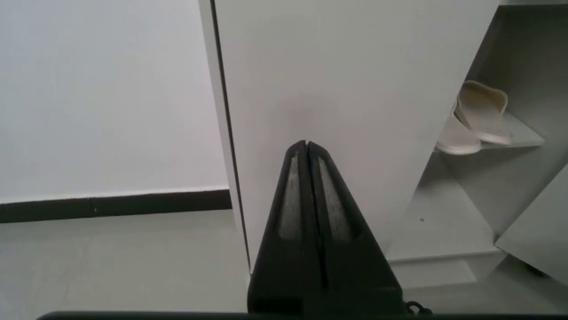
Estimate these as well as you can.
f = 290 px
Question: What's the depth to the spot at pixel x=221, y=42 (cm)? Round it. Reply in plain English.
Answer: The camera's distance to the spot at pixel x=221, y=42 comes out to 27 cm.

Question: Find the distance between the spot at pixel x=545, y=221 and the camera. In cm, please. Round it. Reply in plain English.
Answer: As far as I can tell, the spot at pixel x=545, y=221 is 53 cm from the camera.

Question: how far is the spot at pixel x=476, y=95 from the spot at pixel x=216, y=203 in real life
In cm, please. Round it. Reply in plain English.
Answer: From the spot at pixel x=216, y=203 to the spot at pixel x=476, y=95 it is 70 cm.

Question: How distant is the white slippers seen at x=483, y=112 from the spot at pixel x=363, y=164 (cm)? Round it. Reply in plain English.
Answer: The real-world distance between the spot at pixel x=363, y=164 and the white slippers seen at x=483, y=112 is approximately 33 cm.

